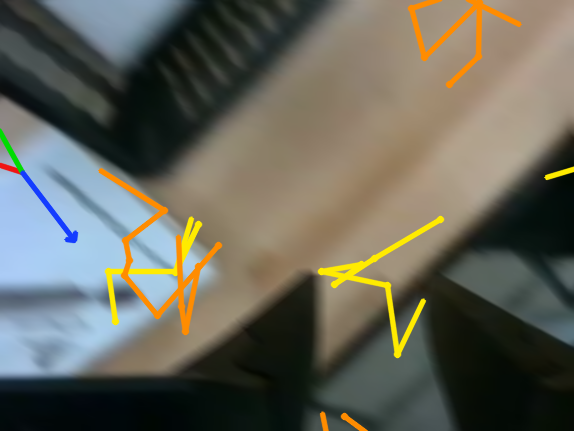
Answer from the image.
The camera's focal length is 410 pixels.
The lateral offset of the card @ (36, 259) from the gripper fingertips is 14.7 cm to the left.
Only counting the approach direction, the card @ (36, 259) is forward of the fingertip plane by 7.0 cm.
